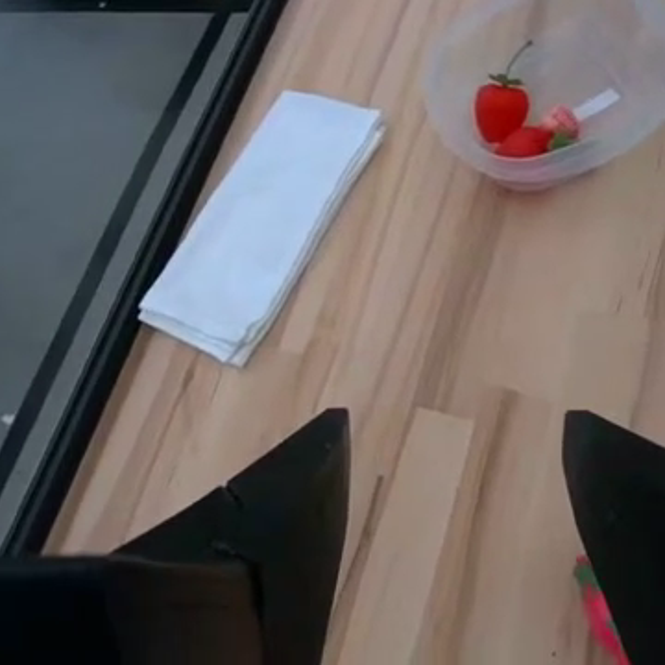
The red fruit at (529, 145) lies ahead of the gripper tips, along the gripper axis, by 0.338 metres.
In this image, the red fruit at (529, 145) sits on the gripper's right.
